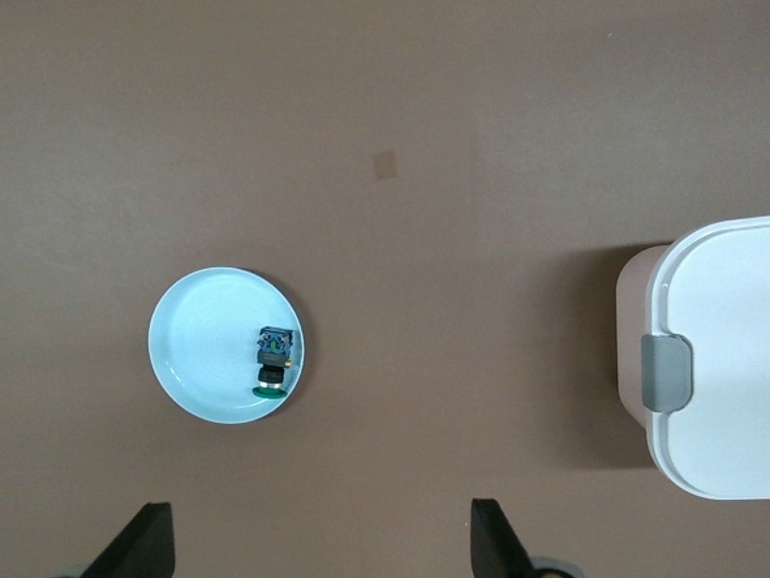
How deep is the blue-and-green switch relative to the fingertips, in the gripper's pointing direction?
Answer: approx. 404 mm
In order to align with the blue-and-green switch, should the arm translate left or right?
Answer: left
